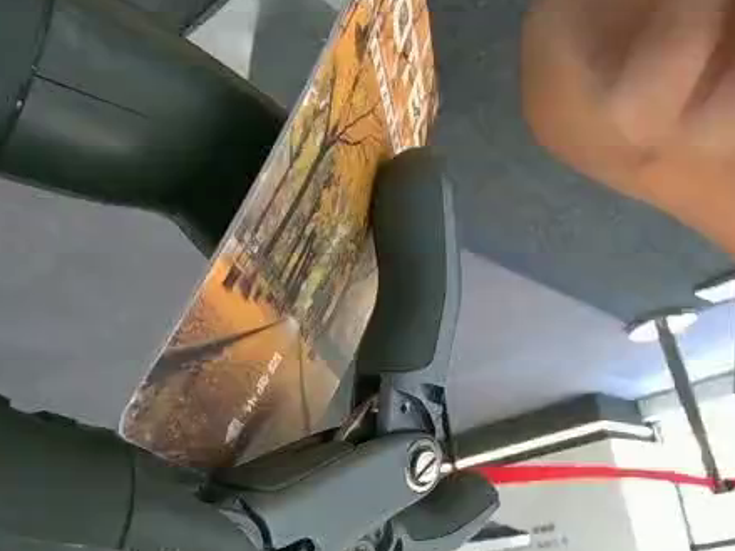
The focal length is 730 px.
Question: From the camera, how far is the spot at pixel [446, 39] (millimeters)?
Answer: 1582

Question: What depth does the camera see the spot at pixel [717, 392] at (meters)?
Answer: 4.682

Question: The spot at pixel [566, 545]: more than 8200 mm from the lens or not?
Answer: no

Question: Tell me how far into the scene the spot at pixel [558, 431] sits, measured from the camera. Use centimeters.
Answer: 495.4

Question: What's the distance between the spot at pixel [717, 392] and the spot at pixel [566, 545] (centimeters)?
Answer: 138.9

